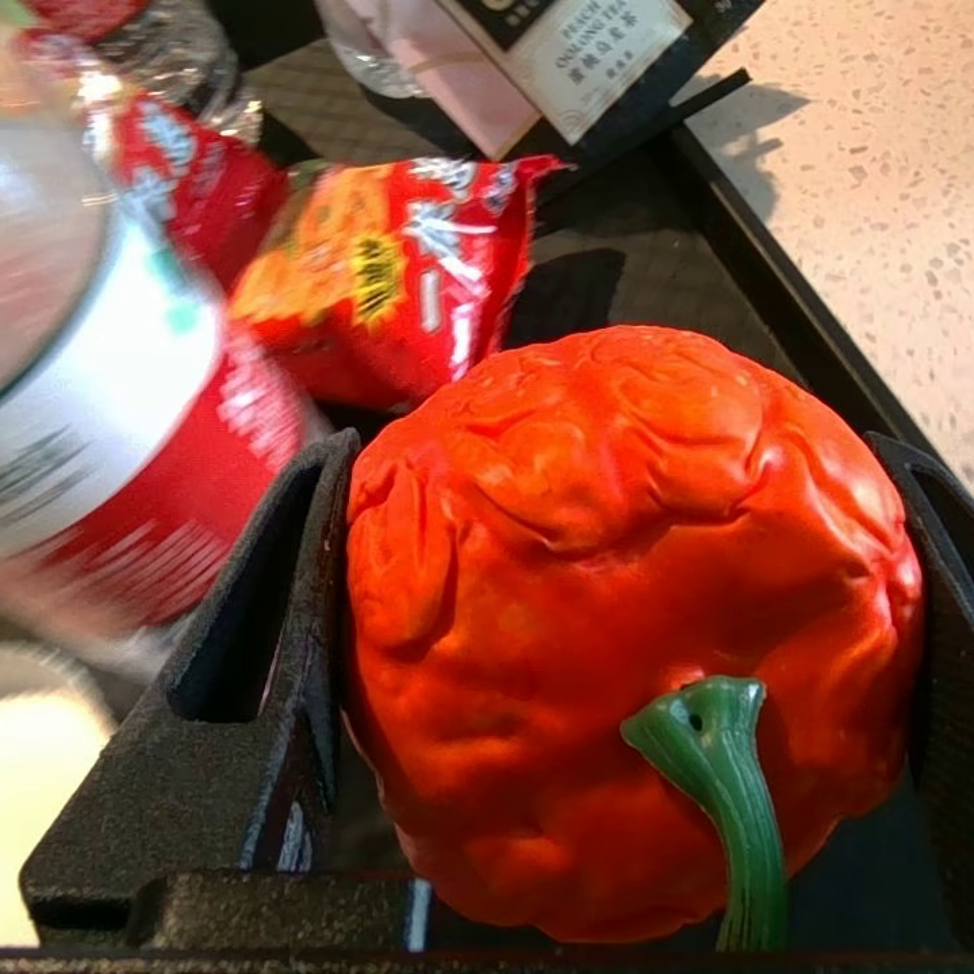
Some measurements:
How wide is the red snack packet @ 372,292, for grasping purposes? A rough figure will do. 7 cm
